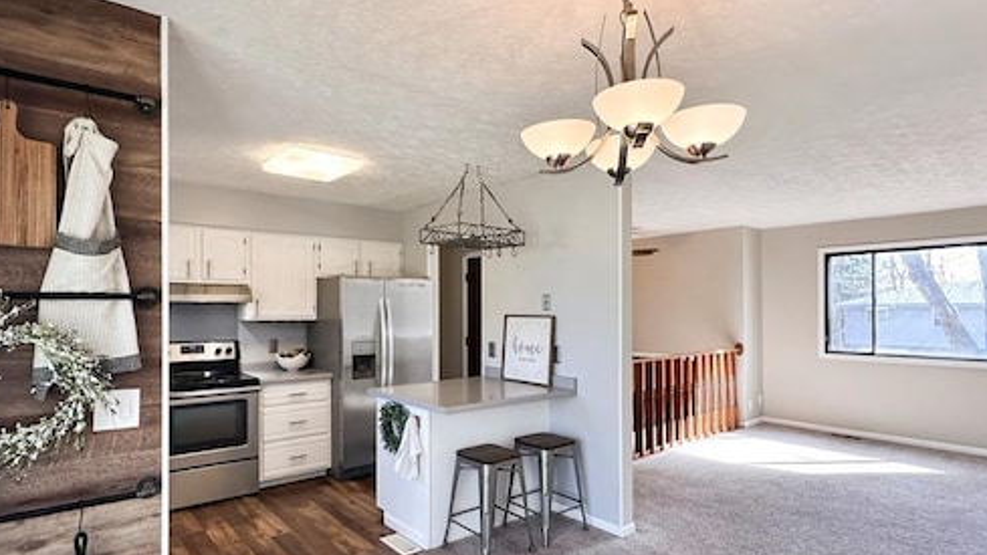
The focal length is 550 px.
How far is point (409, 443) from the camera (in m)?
3.400
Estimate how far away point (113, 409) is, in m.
1.822
